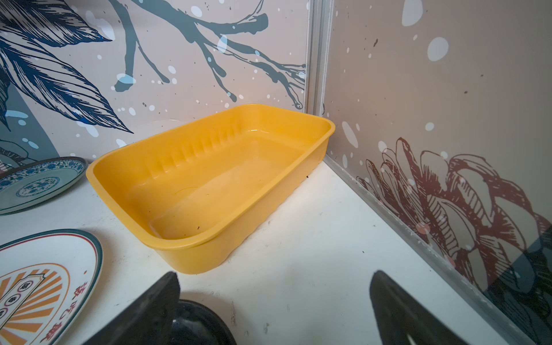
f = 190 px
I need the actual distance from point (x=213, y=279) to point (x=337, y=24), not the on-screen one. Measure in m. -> 0.464
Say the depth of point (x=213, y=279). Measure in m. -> 0.210
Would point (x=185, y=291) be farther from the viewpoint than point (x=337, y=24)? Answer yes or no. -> No.
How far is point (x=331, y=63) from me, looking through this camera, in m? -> 0.428
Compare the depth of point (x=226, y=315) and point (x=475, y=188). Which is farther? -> point (x=475, y=188)
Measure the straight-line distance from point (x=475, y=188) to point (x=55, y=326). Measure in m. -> 0.440
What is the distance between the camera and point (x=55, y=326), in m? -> 0.173
